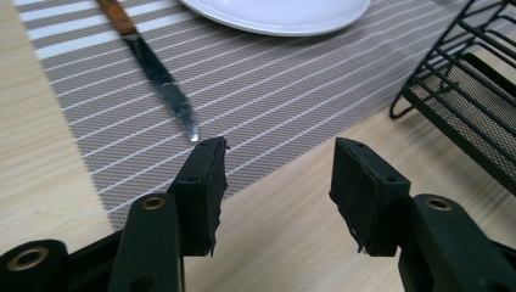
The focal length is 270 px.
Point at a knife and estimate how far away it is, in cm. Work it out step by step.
Pixel: (162, 80)
Edge pixels: (143, 72), (159, 61)
Span in the image = √((159 − 143)² + (72 − 61)²) = 19 px
Actual span ≈ 1.4 cm
Distance = focal length × actual span / span in the image = 270 × 1.4 / 19 = 19.9 cm
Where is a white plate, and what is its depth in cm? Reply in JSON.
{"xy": [274, 17], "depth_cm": 23.1}
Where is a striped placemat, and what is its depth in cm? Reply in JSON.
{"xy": [280, 90], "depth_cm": 19.3}
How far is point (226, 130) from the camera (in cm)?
16.9
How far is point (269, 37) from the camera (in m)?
0.223
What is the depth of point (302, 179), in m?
0.158
